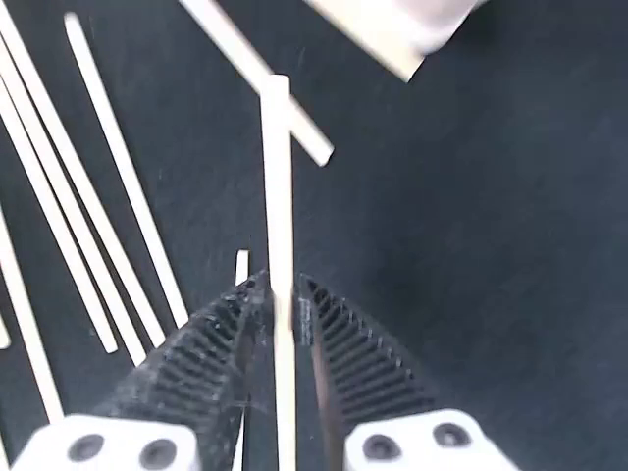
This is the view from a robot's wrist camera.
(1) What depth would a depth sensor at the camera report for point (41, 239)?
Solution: 19.1 cm from the camera.
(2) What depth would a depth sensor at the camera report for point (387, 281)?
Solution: 21.9 cm from the camera.
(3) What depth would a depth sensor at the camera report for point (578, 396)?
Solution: 24.3 cm from the camera.
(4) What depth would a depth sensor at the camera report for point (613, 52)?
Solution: 21.9 cm from the camera.
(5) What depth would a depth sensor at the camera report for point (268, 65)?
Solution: 19.7 cm from the camera.
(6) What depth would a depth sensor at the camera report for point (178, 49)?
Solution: 19.1 cm from the camera.
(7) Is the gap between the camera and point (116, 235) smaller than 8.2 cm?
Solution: nope
